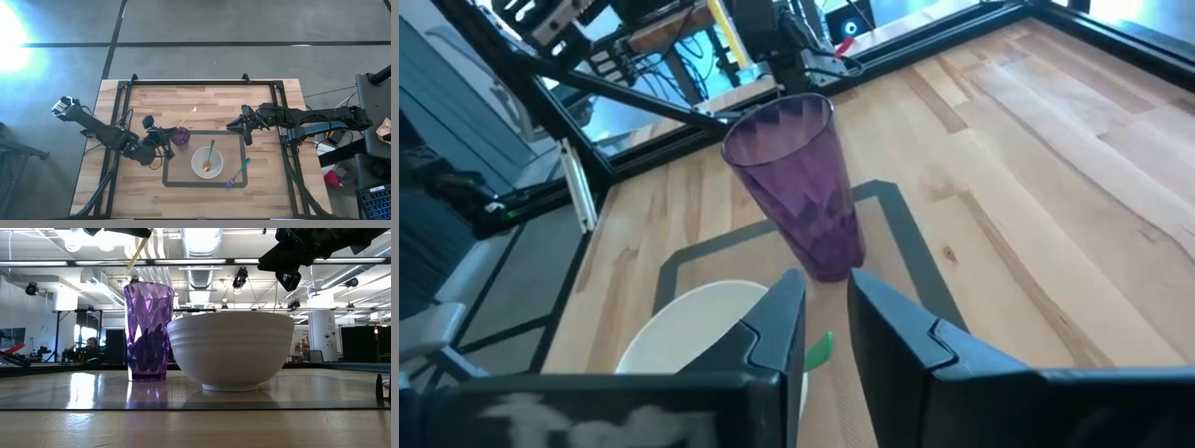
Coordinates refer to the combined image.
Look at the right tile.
Determine whether the gripper is lined up with the cup at (x=798, y=187) to a tolerance of 40 millimetres.
a. Yes b. No
-> a.
hmm, the bowl at (x=704, y=330)... left of my hand or right?
a. right b. left
-> b.
Ignoring left-right and up-down, how far ahead of the fingers along the gripper's axis is the bowl at (x=704, y=330)?
a. 189 millimetres b. 107 millimetres
-> a.
gripper pushed 100 millimetres where it points... still short of the cup at (x=798, y=187)?
a. No b. Yes
-> b.
